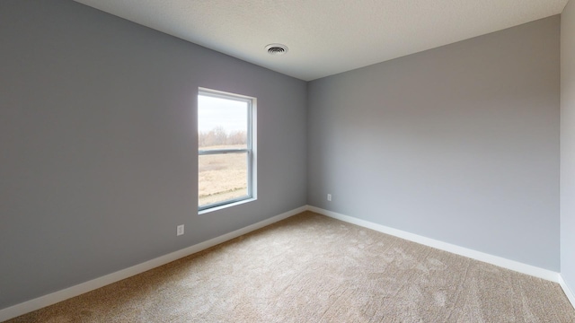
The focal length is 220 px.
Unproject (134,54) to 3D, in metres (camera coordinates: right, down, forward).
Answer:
(-1.52, -1.06, 2.21)

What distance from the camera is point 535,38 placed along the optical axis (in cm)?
218

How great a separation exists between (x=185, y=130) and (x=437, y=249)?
3.40m

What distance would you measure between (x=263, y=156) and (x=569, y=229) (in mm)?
3281

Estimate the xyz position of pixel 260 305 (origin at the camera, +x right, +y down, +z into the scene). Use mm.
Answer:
(-217, 1182, 1829)

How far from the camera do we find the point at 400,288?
6.68 feet

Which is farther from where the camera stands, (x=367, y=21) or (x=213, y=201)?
(x=213, y=201)

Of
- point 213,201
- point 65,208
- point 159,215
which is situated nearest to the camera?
point 65,208

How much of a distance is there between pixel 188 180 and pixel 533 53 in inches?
152

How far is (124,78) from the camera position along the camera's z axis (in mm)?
2154

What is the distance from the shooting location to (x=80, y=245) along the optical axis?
1.96 metres

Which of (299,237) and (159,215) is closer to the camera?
(159,215)

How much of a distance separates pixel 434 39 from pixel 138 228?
12.5 ft

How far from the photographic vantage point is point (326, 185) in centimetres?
405

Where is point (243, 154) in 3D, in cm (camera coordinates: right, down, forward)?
(-68, -10, 339)

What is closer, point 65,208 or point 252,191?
point 65,208

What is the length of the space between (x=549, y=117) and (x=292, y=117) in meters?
3.07

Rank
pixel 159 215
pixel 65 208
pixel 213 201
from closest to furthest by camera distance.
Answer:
pixel 65 208 → pixel 159 215 → pixel 213 201

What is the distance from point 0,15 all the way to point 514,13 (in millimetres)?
4174

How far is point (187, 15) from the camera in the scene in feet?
6.86

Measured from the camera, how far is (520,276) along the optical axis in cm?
221

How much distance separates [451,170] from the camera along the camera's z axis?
272 centimetres

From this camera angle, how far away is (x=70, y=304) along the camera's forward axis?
1824 mm
